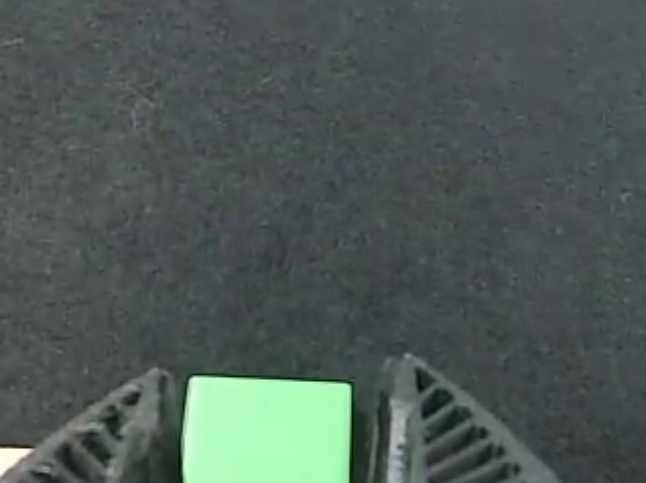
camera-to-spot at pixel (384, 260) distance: 23 centimeters.
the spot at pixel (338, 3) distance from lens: 27 centimeters.
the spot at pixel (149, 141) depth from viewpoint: 24 centimeters.
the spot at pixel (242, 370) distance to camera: 21 centimeters.
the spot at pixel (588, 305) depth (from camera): 22 centimeters.
